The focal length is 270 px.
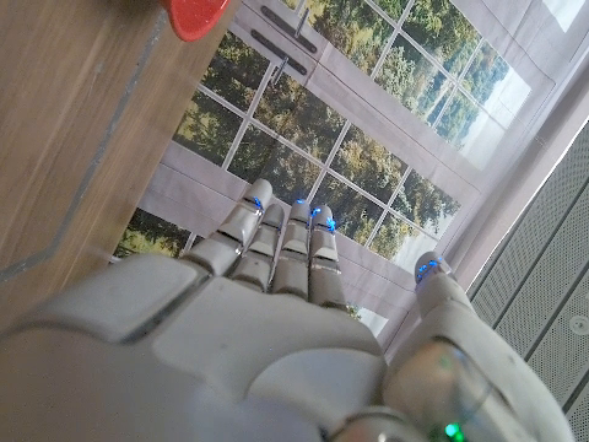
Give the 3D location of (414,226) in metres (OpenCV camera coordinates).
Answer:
(0.333, 0.014, 0.718)

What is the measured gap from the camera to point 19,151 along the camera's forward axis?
0.812 ft

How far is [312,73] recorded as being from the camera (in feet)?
1.98

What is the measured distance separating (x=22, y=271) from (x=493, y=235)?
0.95m

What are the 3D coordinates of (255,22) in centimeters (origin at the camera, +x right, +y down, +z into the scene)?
(-7.0, -36.0, 57.3)

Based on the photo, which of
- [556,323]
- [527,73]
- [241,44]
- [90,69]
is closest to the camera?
[90,69]

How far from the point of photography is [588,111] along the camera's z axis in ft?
2.15

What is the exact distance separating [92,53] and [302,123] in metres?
0.41

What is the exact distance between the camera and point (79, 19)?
0.761 feet

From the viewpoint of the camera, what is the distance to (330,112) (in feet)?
2.06

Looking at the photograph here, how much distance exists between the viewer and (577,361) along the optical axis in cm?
89.2

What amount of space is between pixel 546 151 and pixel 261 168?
0.77 m

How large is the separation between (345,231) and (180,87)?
0.44m

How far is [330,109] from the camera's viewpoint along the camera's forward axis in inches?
24.62

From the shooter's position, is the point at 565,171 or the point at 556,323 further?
the point at 565,171

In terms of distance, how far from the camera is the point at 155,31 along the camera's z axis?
1.105 feet

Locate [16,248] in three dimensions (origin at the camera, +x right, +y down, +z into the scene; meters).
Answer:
(-0.263, 0.026, 0.310)

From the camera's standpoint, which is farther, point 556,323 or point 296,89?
point 556,323

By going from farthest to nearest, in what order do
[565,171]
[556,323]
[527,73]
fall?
[565,171], [556,323], [527,73]

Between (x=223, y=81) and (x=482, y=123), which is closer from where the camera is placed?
(x=223, y=81)

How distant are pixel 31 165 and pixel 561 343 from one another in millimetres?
1566

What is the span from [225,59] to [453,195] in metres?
0.63

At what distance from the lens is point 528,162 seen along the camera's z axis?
27.04 inches
